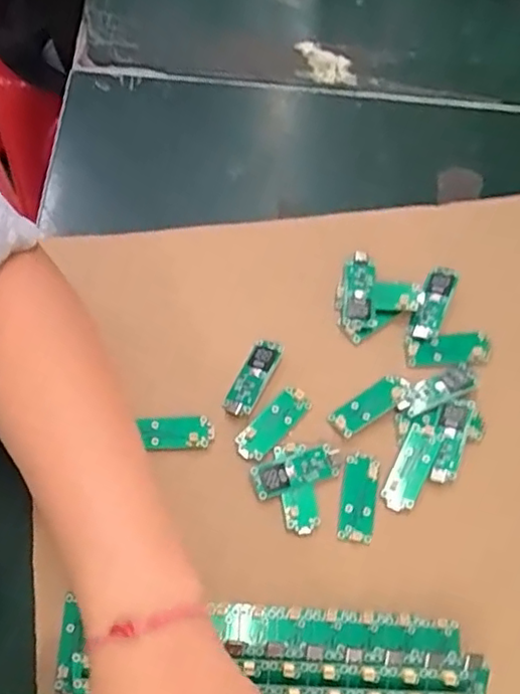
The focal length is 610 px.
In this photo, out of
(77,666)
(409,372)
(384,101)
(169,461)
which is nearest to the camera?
(77,666)

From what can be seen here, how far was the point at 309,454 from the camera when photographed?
1.125 feet

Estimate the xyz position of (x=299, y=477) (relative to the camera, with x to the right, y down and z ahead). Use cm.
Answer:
(2.2, 7.5, 33.6)

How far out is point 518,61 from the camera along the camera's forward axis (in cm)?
49.1

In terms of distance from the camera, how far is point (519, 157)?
0.49 metres

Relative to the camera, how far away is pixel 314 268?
1.315 feet

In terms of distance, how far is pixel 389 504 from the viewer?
0.34 metres

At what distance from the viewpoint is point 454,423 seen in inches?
14.09

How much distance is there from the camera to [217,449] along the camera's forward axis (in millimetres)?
342

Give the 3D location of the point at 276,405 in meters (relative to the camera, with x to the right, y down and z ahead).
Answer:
(0.009, 0.037, 0.357)

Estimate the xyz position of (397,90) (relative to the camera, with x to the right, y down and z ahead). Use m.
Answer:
(0.091, -0.167, 0.479)

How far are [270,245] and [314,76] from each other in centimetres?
14.8

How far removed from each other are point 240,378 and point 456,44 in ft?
0.98

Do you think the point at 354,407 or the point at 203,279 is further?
the point at 203,279

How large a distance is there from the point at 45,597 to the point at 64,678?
4.3cm

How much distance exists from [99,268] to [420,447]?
22.8cm

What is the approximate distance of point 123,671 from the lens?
20.3cm

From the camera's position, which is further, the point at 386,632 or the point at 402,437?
the point at 402,437

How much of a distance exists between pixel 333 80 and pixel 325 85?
1.4cm

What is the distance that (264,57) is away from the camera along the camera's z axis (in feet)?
1.59

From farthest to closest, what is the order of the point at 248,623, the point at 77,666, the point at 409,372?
1. the point at 409,372
2. the point at 248,623
3. the point at 77,666

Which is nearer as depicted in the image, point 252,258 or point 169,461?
point 169,461

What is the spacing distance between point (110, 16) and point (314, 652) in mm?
444
